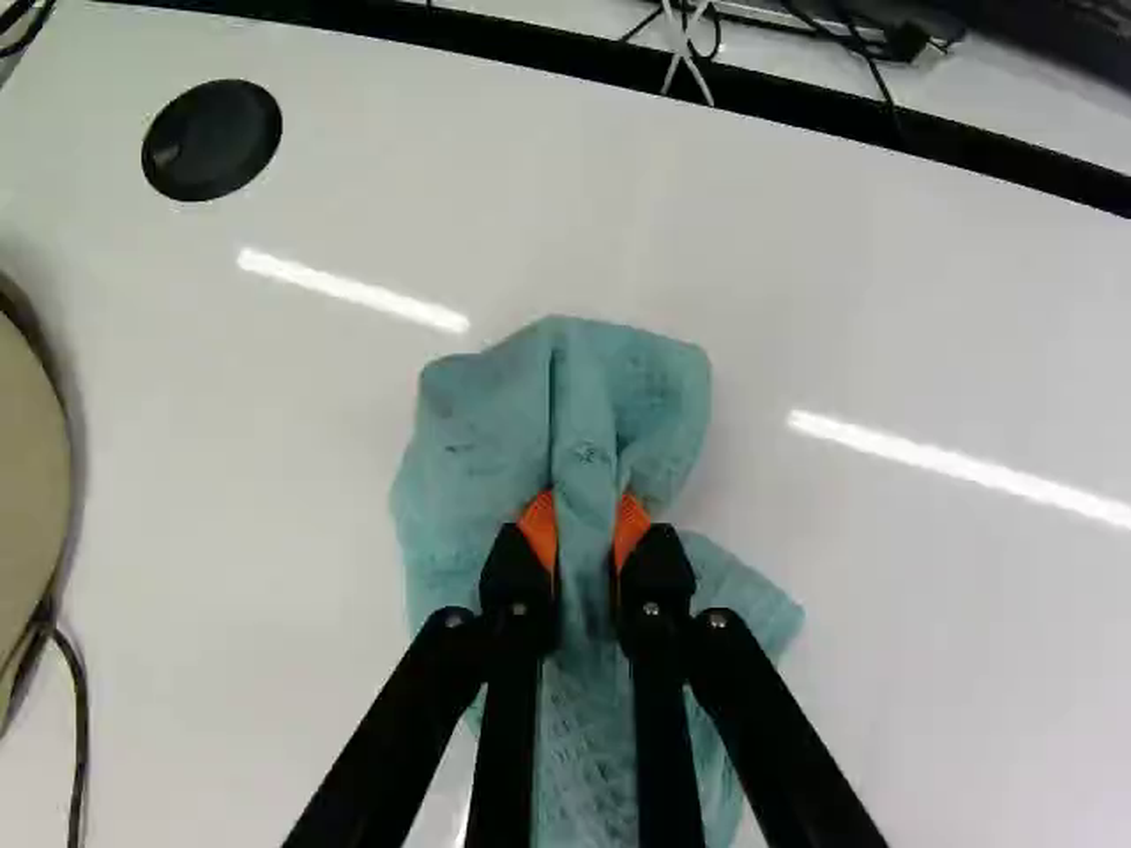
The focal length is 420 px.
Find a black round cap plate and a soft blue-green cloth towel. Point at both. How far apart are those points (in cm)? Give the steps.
Black round cap plate: pixel (218, 133), depth ≈ 24.9 cm
Soft blue-green cloth towel: pixel (591, 410), depth ≈ 16.9 cm
Difference in the image plane ≈ 28.4 cm
Depth difference = 24.9 - 16.9 = 8.0 cm
Straight-line distance = sqrt(difference in the image plane^2 + depth difference^2) = sqrt(28.4^2 + 8.0^2) = 29.5 cm
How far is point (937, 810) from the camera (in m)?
0.186
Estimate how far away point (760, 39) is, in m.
0.255
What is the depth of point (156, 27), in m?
0.267
